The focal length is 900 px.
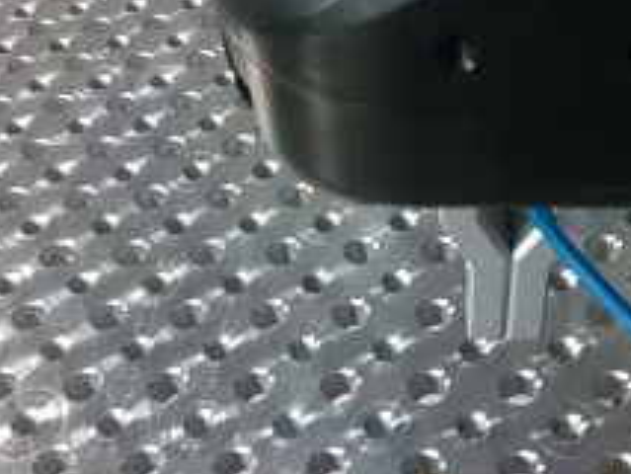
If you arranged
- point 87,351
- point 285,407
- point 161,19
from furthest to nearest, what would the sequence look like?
point 161,19 → point 87,351 → point 285,407

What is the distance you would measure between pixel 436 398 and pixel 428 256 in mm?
41

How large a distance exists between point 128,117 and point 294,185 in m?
0.063

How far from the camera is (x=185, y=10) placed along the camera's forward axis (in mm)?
315

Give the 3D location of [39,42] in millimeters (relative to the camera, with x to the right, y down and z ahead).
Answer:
(-89, -63, 315)

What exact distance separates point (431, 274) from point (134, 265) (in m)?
0.077

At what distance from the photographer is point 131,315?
0.748ft

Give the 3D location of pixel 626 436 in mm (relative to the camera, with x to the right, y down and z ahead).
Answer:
(64, 41, 179)

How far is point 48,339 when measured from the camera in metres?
0.228

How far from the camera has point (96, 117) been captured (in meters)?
0.284

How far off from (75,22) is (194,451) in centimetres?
17.8

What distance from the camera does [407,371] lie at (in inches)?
7.90

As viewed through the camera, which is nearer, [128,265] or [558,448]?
[558,448]

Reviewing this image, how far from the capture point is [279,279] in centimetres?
22.6

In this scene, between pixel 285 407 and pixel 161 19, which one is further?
pixel 161 19

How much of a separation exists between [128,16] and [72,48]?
0.022 meters

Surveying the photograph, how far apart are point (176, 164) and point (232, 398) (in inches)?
3.26

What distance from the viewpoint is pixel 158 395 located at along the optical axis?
21.1 cm

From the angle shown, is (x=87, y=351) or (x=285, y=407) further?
(x=87, y=351)

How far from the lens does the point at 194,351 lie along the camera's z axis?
21.7 cm

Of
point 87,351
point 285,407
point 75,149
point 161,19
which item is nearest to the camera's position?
point 285,407

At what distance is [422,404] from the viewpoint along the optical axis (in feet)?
0.637

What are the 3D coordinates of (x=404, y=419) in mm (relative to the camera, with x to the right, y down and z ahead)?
(19, 39, 193)
